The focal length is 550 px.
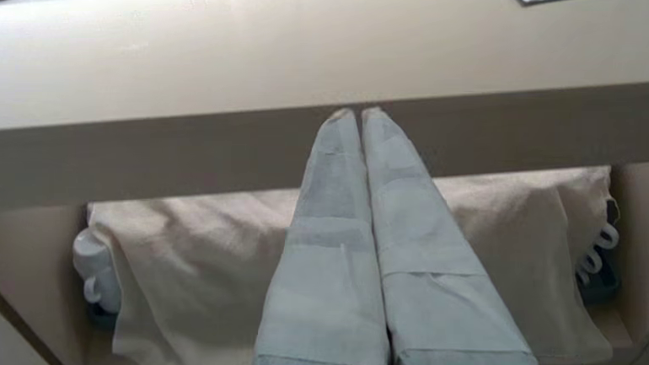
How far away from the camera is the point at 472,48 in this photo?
46.9 cm

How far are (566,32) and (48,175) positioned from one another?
0.471m

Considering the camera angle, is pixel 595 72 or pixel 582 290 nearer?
pixel 595 72

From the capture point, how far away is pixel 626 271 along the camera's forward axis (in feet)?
2.641

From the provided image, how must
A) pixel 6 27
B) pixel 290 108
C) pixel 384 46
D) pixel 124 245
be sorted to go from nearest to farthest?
pixel 290 108 → pixel 384 46 → pixel 6 27 → pixel 124 245

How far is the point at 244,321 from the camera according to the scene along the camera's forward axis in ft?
2.654

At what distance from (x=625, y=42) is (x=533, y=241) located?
34.1 cm

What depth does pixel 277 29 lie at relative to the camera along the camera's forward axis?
0.505 metres

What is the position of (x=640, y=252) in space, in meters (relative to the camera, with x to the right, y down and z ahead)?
(0.432, 0.095, 0.763)

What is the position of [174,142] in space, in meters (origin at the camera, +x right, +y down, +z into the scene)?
(-0.124, -0.034, 0.447)

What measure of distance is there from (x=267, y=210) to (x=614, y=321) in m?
0.535

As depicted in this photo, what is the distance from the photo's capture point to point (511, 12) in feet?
1.654

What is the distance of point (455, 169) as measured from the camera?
0.487 m

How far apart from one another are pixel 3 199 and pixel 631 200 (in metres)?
0.771

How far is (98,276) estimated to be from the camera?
75.8 centimetres

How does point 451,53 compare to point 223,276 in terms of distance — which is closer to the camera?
point 451,53

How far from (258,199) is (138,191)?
28.3cm

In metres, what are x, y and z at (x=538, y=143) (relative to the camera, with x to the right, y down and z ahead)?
(0.181, -0.033, 0.469)

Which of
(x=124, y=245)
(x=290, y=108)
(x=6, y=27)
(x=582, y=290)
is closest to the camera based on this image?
(x=290, y=108)

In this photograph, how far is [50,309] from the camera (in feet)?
2.356

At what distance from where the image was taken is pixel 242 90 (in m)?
0.444

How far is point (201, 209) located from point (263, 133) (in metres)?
0.355

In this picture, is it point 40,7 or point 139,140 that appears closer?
point 139,140
